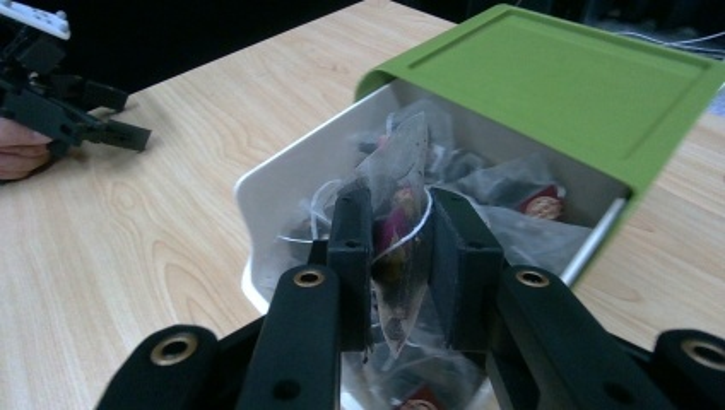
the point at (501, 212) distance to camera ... 154 mm
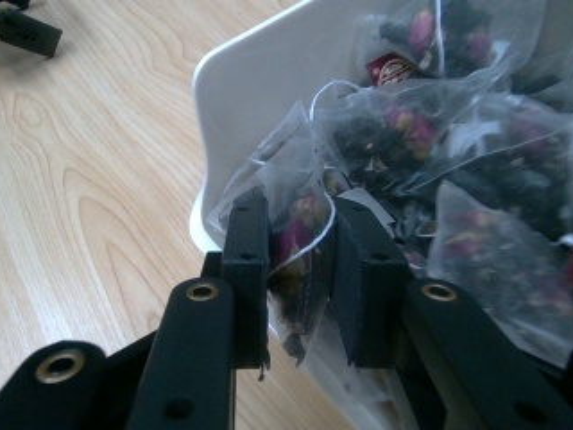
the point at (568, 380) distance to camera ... 61 mm
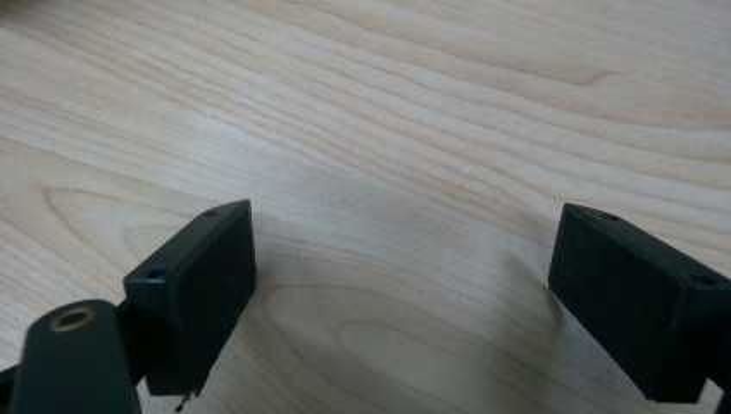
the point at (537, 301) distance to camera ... 103 mm
